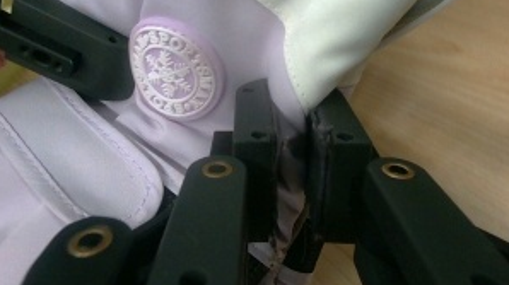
<question>Quick check: is the round badge @ 175,65 more than 4.3cm wide? Answer yes or no.</question>
<answer>No</answer>
<question>left or right: which way must the round badge @ 175,65 shift to be centred horizontally in the frame?</question>
<answer>right</answer>
